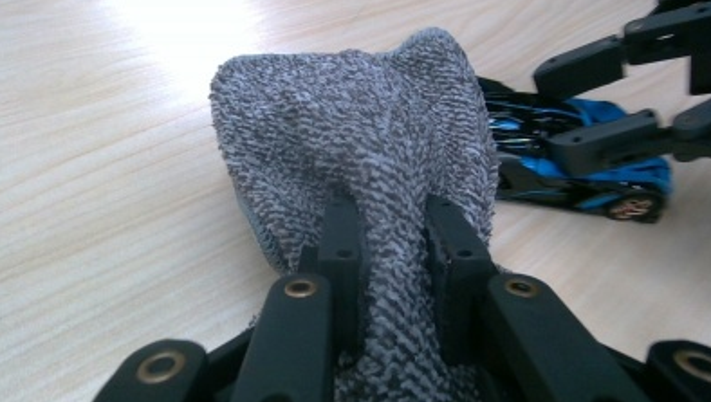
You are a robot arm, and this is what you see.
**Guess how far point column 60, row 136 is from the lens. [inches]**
Roughly 7.0 inches

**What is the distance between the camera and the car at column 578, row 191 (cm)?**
Roughly 19.0 centimetres

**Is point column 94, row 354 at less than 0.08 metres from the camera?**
No

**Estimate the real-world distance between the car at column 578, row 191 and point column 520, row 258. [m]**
Roughly 0.045 metres

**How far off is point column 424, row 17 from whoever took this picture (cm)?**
Roughly 28.6 centimetres

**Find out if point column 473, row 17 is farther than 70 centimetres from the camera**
No

